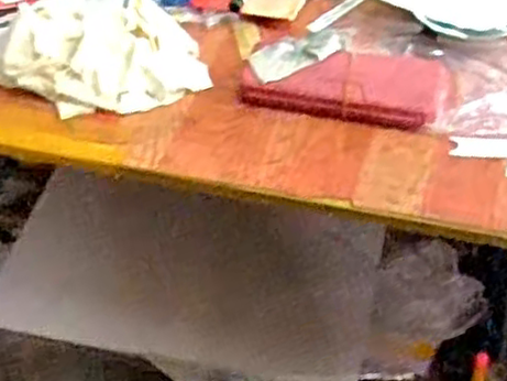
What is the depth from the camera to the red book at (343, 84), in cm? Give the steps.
Opposite edges: (244, 70), (447, 98)
Actual size across the view ≈ 26.4 cm
Size in pixels = sqrt((447 - 244)^2 + (98 - 70)^2) = 205 px
Focal length ≈ 770 px
Distance = focal length * actual size / size in pixels = 770 * 26.4 / 205 = 99.2 cm
